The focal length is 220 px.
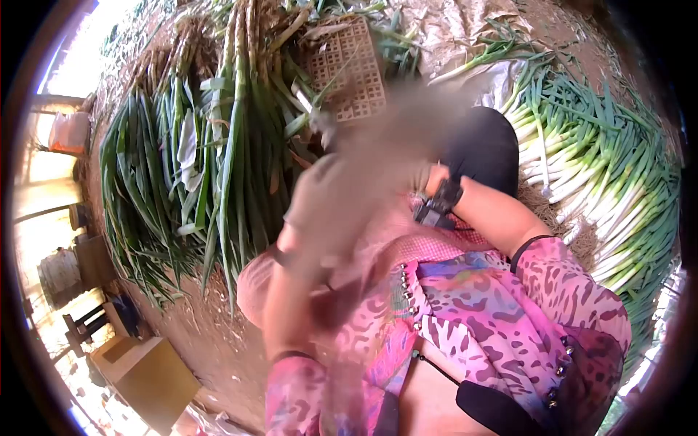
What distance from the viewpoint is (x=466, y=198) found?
29.9 cm

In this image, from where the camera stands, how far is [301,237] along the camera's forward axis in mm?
315

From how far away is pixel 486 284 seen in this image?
0.669 ft

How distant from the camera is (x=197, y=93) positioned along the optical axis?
1.507ft

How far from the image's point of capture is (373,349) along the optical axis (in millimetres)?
218

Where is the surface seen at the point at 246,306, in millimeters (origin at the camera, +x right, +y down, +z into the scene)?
(-215, 174, 387)

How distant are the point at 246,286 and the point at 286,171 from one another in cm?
30.8

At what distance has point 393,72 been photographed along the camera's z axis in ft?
2.40

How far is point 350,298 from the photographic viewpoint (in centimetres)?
42.6

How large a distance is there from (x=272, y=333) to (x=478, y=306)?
28.6cm

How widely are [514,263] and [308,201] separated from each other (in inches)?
12.08

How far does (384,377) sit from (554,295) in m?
0.19

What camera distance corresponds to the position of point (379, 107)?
55.1cm

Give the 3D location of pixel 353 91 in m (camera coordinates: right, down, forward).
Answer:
(-0.002, -0.353, 0.543)

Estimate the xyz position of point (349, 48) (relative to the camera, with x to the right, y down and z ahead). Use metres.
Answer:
(-0.012, -0.519, 0.533)

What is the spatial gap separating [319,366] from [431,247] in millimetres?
276

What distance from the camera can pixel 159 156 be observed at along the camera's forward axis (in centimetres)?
43.4
